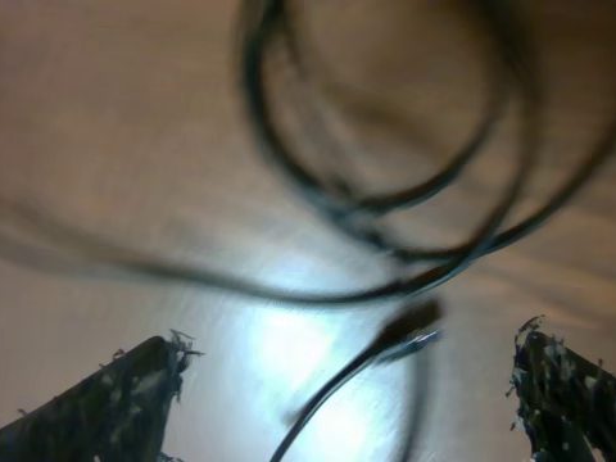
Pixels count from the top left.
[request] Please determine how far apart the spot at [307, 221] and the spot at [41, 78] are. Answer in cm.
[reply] 14.3
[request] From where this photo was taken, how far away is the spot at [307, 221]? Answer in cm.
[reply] 19.4
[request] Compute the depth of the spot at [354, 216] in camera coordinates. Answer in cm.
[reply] 18.8
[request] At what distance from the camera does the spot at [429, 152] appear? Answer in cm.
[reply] 17.5
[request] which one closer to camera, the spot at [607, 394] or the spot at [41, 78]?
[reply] spot at [607, 394]
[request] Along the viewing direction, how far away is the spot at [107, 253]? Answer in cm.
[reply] 22.2
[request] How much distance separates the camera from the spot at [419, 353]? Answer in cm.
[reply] 19.7
